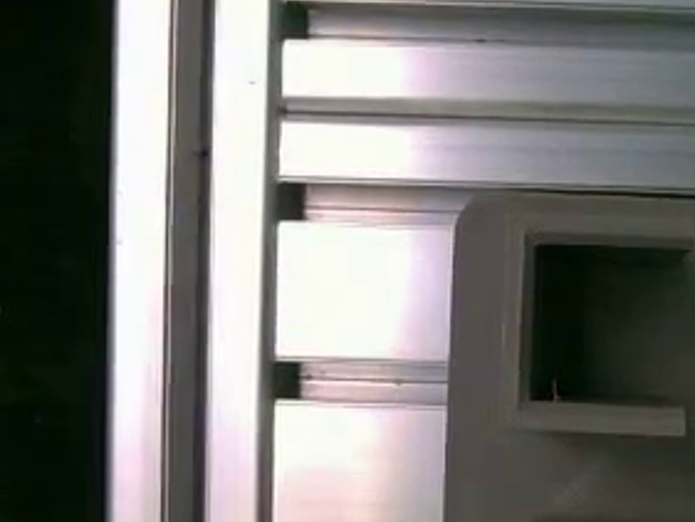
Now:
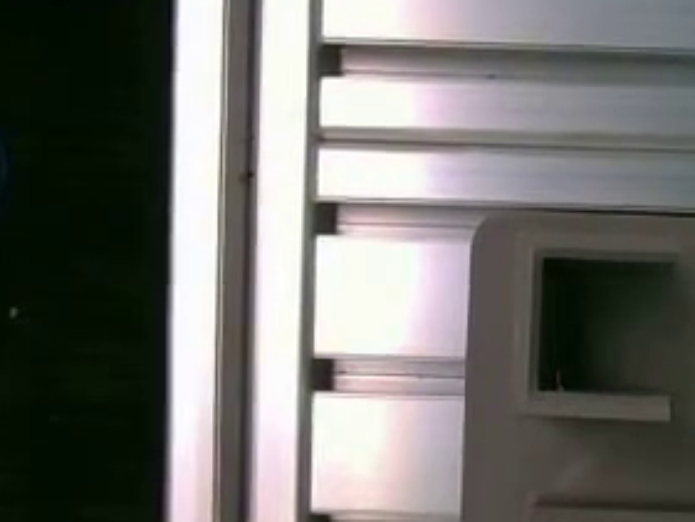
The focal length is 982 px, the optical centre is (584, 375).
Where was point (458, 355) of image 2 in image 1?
[441, 357]
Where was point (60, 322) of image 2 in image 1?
[44, 322]
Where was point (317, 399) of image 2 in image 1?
[280, 407]
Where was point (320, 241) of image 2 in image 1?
[283, 227]
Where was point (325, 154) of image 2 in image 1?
[288, 128]
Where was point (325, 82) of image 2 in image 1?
[288, 46]
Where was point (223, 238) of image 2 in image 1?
[172, 224]
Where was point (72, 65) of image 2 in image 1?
[57, 57]
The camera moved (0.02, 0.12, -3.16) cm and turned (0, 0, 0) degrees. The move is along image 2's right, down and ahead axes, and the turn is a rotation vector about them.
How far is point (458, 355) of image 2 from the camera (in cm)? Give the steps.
Same point in image 1: (441, 357)
Lens distortion: small
Corrected for the turn = (441, 357) rotated by (0, 0, 0) degrees = (441, 357)
Disparity in x = 441 - 458 = -17 px
Pixels from centre = 441 - 584 = -143 px
Depth = (focal length × move right - pixels from centre × move ahead) / disparity = (982 × 0.02 - (-143) × (-3.16)) / (-17) = (19.64 - 451.88) / (-17) = -432.24 / (-17) = 25.4 cm
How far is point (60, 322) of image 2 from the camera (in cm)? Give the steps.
Same point in image 1: (44, 322)
Lens distortion: small
Corrected for the turn = (44, 322) rotated by (0, 0, 0) degrees = (44, 322)
Disparity in x = 44 - 60 = -16 px
Pixels from centre = 44 - 584 = -540 px
Depth = (focal length × move right - pixels from centre × move ahead) / disparity = (982 × 0.02 - (-540) × (-3.16)) / (-16) = (19.64 - 1706.4) / (-16) = -1686.76 / (-16) = 105.4 cm
